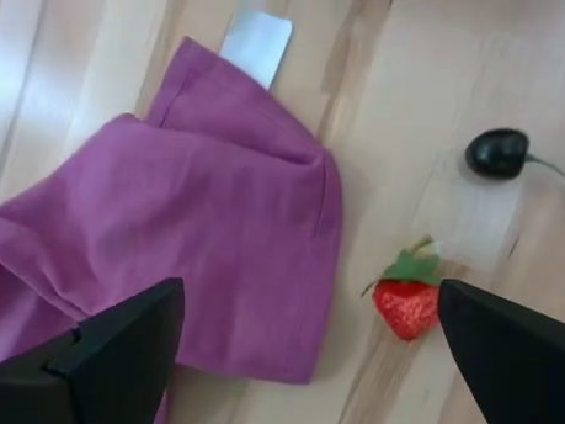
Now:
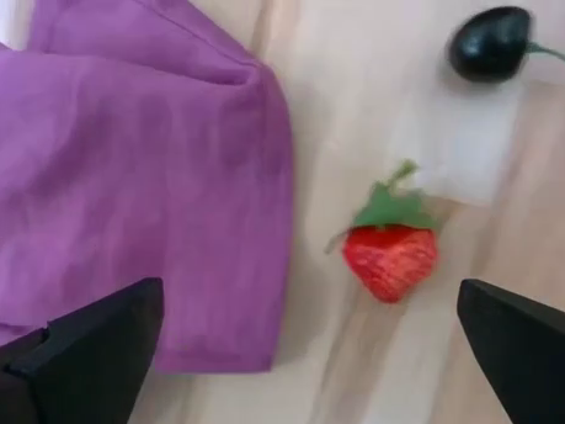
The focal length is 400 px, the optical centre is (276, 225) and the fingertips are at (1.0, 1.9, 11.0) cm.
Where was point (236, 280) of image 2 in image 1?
[288, 310]
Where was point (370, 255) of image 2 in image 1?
[393, 301]
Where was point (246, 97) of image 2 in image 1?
[311, 175]
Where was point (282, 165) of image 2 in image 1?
[333, 226]
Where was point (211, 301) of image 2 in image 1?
[267, 323]
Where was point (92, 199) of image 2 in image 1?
[188, 237]
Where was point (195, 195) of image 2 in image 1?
[264, 243]
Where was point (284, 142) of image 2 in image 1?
[336, 209]
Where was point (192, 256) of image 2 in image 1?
[256, 288]
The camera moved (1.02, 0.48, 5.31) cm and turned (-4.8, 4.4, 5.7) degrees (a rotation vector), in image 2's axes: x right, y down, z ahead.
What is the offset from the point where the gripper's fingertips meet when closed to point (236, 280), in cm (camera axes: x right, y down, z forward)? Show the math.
Same point in image 1: (288, 310)
Lens distortion: small
Without the rotation = (288, 310) rotated by (4.8, -4.4, -5.7) degrees = (264, 275)
Shift in x = 264 - 236 = 28 px
Pixels from centre = 264 - 276 = -12 px
Depth = (focal length · move right - pixels from centre · move ahead) / shift = (400 · 1.02 - (-12) · 5.31) / 28 = (408 - (-63.72)) / 28 = 471.72 / 28 = 16.8 cm
Right of the camera = (x - centre x) · depth / focal length = (236 - 276) · 16.8 / 400 = -1.7 cm
Down from the camera = (y - centre y) · depth / focal length = (280 - 225) · 16.8 / 400 = 2.3 cm
Offset = (right, down, depth) - fingertips = (-1.7, 2.3, 16.8) - (1.0, 1.9, 11.0) = (-2.7, 0.4, 5.8) cm
Would the fingertips close on that exact spot? no
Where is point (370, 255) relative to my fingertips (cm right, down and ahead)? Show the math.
Same point in image 1: (393, 301)
Lens distortion: small
Without the rotation = (393, 301) rotated by (4.8, -4.4, -5.7) degrees = (364, 256)
Shift in x = 364 - 370 = -6 px, too small to triangulate
Depth ≈ 14.7 cm
Right of the camera = (x - centre x) · depth / focal length = (370 - 276) · 14.7 / 400 = 3.5 cm
Down from the camera = (y - centre y) · depth / focal length = (255 - 225) · 14.7 / 400 = 1.1 cm
Offset = (right, down, depth) - fingertips = (3.5, 1.1, 14.7) - (1.0, 1.9, 11.0) = (2.5, -0.8, 3.7) cm
Would the fingertips close on that exact spot? no
